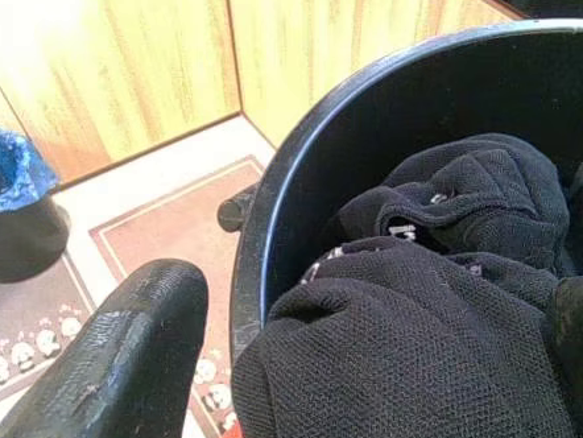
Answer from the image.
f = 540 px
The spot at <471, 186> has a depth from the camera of 8 in.
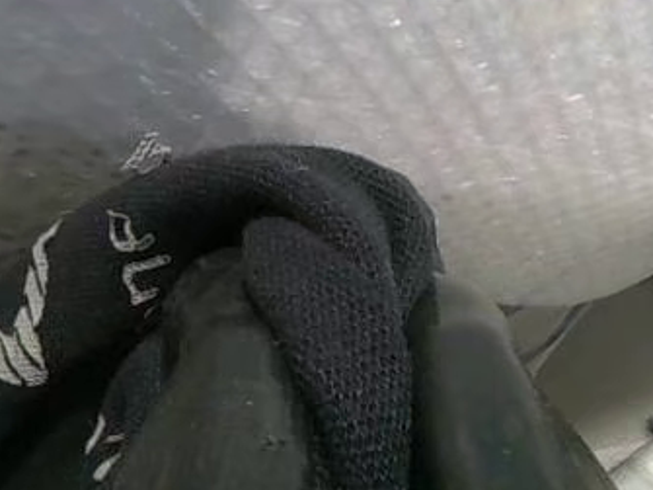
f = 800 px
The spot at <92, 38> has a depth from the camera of 5 in.
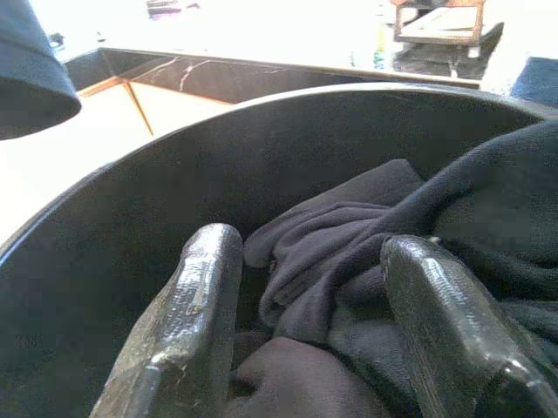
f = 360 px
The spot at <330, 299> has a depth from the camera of 5 in.
